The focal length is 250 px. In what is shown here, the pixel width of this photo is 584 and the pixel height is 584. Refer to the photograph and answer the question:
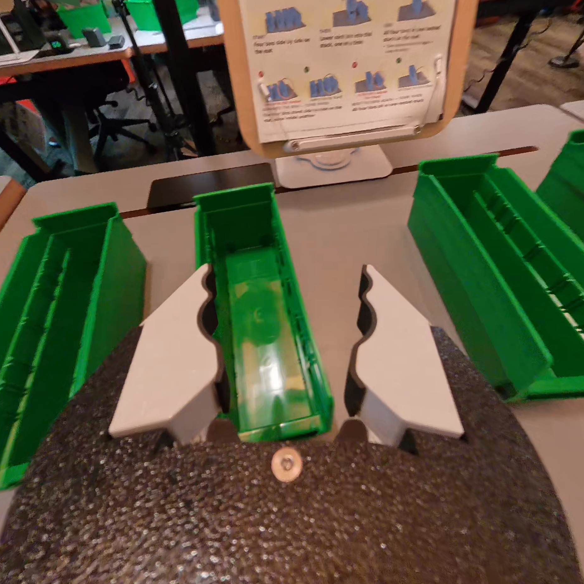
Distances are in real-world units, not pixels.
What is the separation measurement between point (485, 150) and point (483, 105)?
2.15m

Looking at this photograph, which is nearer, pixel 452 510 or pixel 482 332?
pixel 452 510

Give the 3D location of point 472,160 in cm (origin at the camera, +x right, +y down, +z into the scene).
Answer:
(24.4, -17.9, 34.6)

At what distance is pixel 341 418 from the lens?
0.27 m

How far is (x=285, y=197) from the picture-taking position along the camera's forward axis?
1.579 feet

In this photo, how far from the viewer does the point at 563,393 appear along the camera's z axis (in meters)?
0.24

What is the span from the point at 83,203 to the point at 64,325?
322mm

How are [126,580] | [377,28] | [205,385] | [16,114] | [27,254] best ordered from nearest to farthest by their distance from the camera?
[126,580] → [205,385] → [27,254] → [377,28] → [16,114]

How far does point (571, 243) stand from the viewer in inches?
10.12

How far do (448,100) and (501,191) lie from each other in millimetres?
176

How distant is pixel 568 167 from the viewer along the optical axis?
1.232ft

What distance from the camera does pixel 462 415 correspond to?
0.06 metres

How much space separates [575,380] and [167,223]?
0.57 meters

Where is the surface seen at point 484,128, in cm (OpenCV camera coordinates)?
(43.2, -36.9, 57.5)

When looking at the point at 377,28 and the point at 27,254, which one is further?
the point at 377,28

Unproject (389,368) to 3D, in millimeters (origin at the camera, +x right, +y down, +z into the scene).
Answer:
(29, 22, 75)

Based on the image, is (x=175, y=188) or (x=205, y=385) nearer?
(x=205, y=385)

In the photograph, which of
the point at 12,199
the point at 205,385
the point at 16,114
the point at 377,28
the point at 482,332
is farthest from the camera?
the point at 16,114

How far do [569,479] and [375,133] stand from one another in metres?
0.45

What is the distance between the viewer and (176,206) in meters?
0.49

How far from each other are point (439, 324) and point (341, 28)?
40.8 centimetres

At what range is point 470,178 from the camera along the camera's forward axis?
1.198 ft

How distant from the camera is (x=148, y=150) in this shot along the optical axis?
2.04 metres
